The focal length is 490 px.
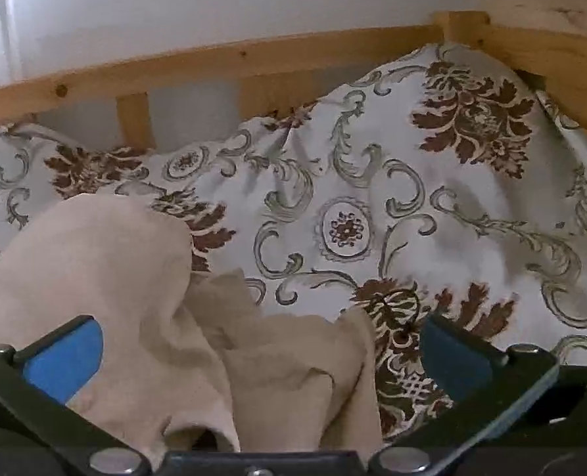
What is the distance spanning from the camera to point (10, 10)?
65.2 cm

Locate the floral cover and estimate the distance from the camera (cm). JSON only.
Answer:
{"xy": [453, 222], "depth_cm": 43.8}

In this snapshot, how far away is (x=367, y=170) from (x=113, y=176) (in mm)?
348

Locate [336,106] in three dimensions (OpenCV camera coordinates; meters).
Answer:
(0.058, -0.173, 0.631)

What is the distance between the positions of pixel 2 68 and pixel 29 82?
0.323 feet

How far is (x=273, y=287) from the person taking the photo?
0.45 metres

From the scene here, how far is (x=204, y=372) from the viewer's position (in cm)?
27.4

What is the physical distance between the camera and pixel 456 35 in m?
0.68

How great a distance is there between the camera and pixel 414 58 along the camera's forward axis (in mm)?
612

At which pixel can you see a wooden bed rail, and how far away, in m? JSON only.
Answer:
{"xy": [190, 71], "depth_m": 0.685}

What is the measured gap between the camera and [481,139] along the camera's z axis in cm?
49.8

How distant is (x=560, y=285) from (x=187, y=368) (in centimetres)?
26.8

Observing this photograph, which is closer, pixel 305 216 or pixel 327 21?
pixel 305 216

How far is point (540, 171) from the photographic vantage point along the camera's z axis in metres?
0.47

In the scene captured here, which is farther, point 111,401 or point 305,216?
point 305,216

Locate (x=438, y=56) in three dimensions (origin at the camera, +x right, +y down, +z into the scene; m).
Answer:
(0.193, -0.235, 0.594)

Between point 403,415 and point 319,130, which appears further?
point 319,130

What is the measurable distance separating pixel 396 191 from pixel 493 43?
0.34 metres

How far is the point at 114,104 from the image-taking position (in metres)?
0.70
